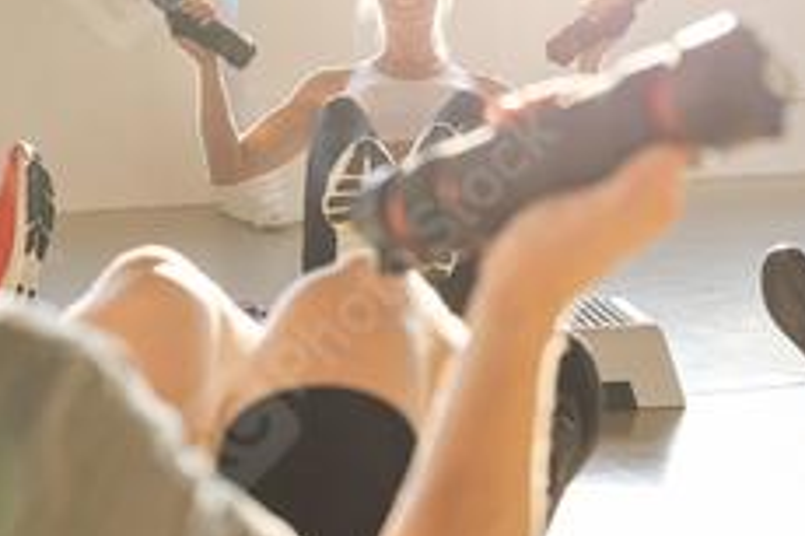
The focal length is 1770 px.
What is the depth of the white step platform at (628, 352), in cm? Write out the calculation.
Opposite edges: (597, 293), (663, 410)
True size ≈ 22.5 cm
Size in pixels = sqrt((663 - 597)^2 + (410 - 293)^2) = 134 px
Depth = focal length * true size / size in pixels = 1770 * 22.5 / 134 = 297.2 cm
